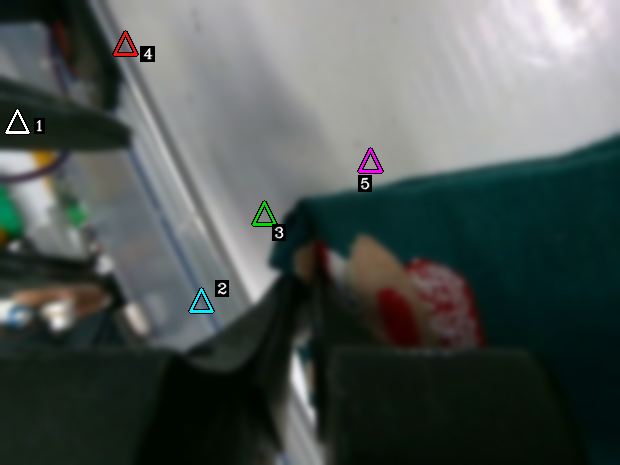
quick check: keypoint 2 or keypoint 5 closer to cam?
keypoint 5
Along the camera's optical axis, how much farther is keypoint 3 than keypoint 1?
9.4 centimetres
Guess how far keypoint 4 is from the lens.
22.8 centimetres
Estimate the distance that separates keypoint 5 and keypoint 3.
7.6 centimetres
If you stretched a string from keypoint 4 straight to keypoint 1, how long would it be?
18.0 centimetres
